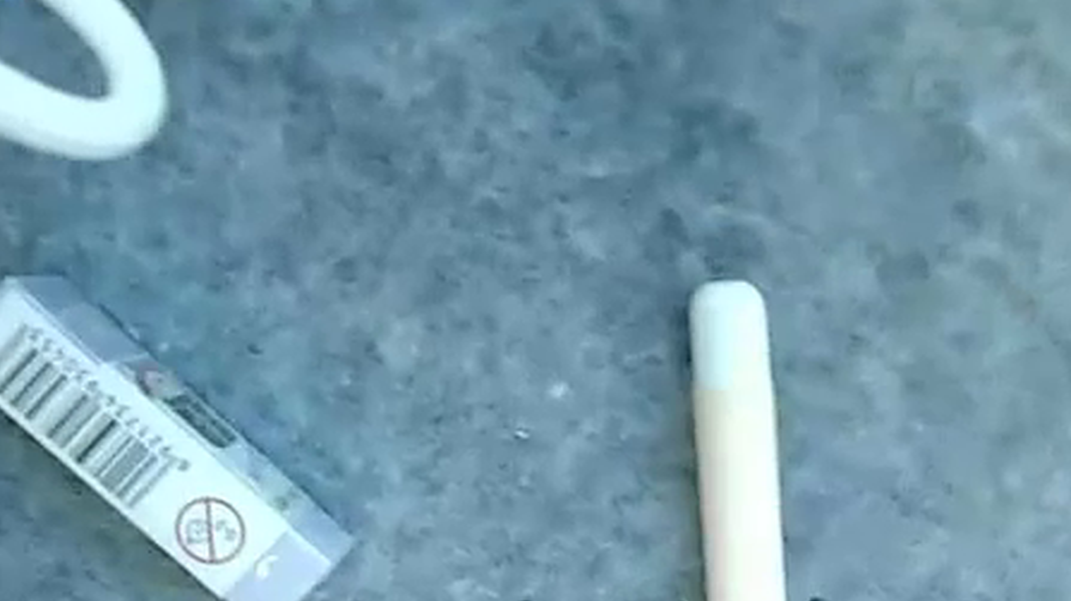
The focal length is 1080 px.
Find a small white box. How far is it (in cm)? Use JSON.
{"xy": [147, 456], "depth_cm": 14.9}
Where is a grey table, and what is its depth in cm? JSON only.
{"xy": [1031, 214], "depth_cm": 16.6}
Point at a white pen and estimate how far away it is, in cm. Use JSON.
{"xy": [736, 482], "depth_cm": 16.6}
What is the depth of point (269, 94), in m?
0.158
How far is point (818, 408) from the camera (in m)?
0.170
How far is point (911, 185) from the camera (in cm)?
16.4
